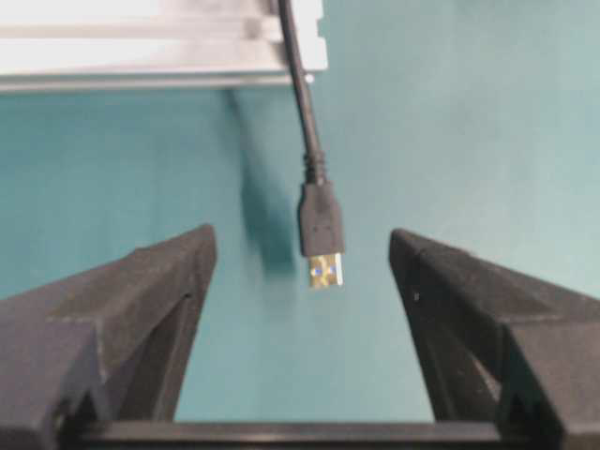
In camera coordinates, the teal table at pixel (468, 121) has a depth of 27 centimetres.
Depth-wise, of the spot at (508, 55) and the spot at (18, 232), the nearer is the spot at (18, 232).
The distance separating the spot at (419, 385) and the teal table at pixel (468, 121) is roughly 12 centimetres.
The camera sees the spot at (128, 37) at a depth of 21 centimetres.
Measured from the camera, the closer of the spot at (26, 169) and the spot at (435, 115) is the spot at (26, 169).
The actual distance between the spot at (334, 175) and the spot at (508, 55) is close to 10 centimetres.
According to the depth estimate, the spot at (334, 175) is 26 centimetres from the camera.
